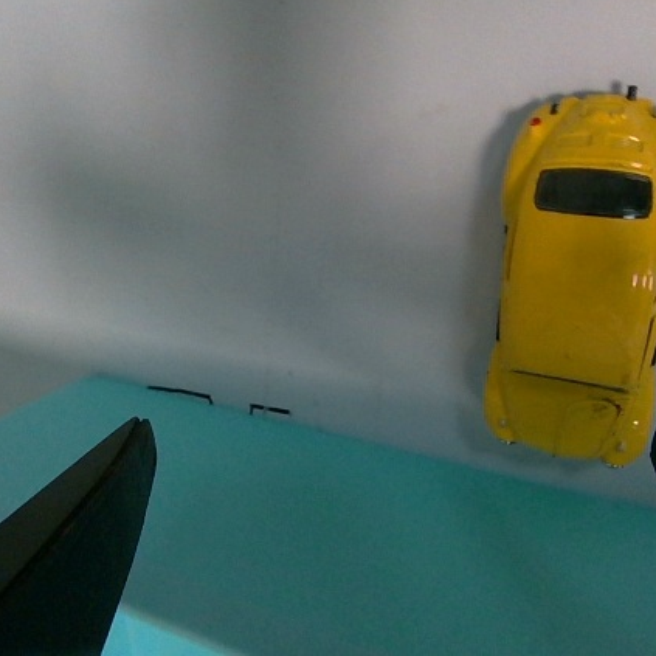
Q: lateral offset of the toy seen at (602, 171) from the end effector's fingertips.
right: 5.3 cm

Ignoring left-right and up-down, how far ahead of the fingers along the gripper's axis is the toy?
6.0 cm

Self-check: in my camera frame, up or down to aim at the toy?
up

